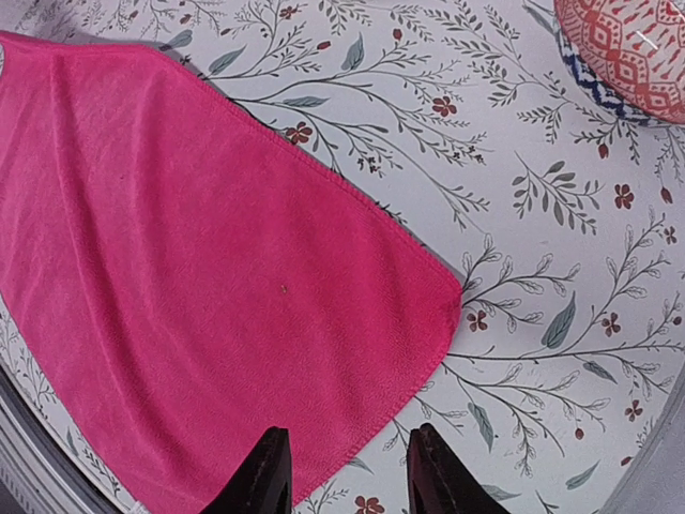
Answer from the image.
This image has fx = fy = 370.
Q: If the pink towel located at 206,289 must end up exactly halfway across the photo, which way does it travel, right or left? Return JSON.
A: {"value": "right"}
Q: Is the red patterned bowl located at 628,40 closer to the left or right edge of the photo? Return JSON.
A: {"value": "right"}
